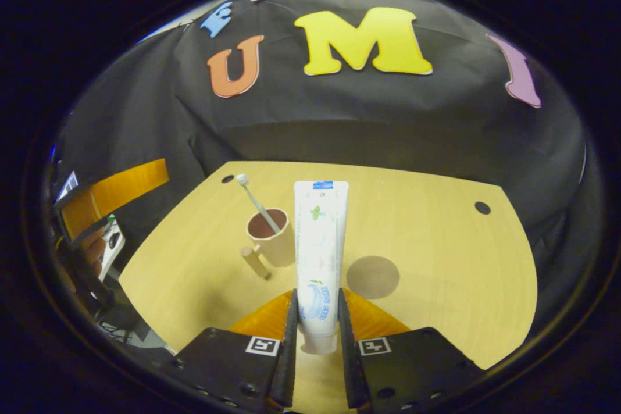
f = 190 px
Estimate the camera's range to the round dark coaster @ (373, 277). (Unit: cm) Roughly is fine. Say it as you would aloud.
thirty-two centimetres
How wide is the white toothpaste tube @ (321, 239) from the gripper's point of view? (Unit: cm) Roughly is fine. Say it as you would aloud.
three centimetres
